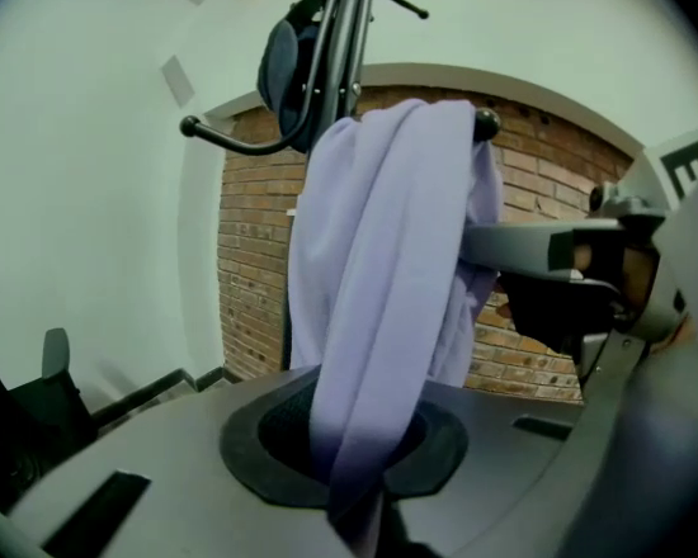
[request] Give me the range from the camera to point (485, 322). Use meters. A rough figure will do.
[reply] about 0.51 meters
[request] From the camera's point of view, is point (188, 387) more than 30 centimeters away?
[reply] yes
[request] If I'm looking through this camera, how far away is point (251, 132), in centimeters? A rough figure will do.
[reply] about 62 centimeters
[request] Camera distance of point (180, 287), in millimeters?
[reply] about 663 millimeters
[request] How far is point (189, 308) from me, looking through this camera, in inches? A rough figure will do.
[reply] about 28 inches
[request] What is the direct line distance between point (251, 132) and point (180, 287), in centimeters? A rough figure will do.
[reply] about 74 centimeters
